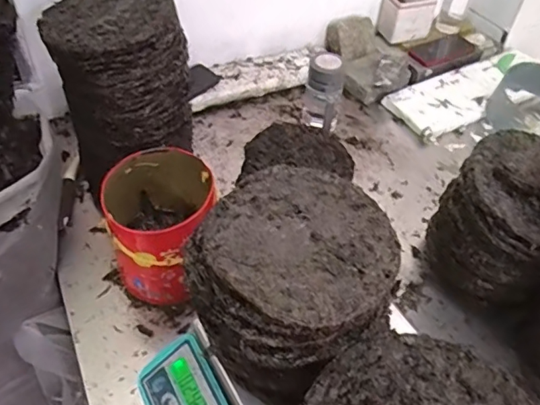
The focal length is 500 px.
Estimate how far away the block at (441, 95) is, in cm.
120.0
